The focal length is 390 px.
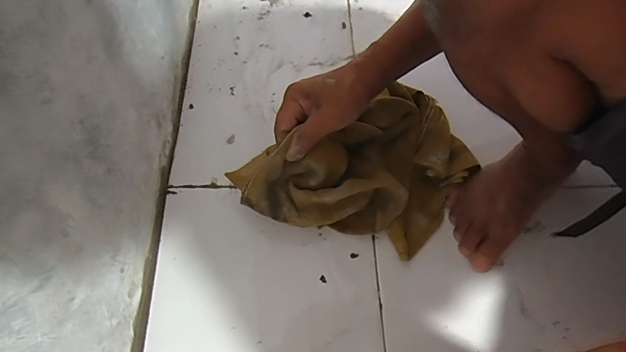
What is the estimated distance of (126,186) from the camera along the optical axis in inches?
14.42

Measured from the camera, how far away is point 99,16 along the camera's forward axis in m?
0.312

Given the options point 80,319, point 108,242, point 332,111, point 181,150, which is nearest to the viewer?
point 80,319

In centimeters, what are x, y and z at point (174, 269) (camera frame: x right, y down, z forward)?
(-15.6, 10.5, 44.1)

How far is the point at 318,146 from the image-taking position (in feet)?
1.382

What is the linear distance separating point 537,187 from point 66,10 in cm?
47.9

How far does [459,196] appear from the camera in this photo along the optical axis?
48.6cm

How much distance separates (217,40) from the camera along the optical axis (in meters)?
0.604

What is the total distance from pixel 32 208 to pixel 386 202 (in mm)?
343

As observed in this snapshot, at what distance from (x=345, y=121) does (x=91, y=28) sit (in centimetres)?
23.9

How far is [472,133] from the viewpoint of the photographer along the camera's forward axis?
70.5 cm

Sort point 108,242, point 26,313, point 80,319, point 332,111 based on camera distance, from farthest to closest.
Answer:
point 332,111 > point 108,242 > point 80,319 > point 26,313

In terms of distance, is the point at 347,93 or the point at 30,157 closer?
the point at 30,157

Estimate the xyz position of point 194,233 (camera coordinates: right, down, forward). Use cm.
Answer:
(-13.9, 6.8, 46.4)

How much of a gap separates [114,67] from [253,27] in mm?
323

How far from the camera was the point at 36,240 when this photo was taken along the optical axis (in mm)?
235

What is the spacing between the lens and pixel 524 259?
460 mm

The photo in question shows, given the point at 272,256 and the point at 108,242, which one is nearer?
the point at 108,242

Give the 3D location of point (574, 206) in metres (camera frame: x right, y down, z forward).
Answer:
(0.341, 0.040, 0.513)

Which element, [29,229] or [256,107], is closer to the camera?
[29,229]

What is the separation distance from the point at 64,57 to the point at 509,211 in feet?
1.468

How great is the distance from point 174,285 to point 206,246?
0.179 feet

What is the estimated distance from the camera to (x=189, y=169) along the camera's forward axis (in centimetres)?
49.3
